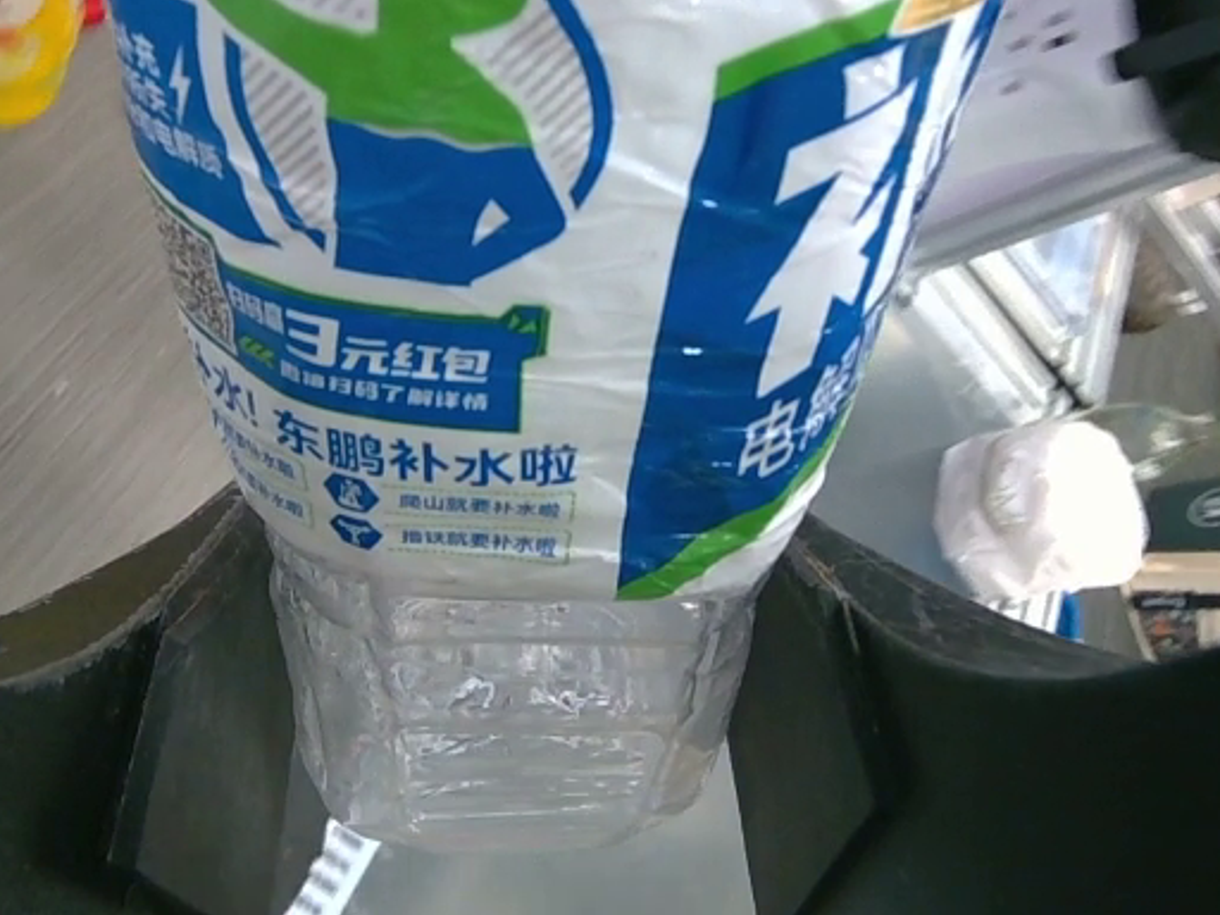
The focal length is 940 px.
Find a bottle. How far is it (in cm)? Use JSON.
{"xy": [1154, 434], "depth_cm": 74.2}
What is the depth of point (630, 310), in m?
0.06
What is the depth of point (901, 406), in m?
0.77
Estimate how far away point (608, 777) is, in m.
0.12
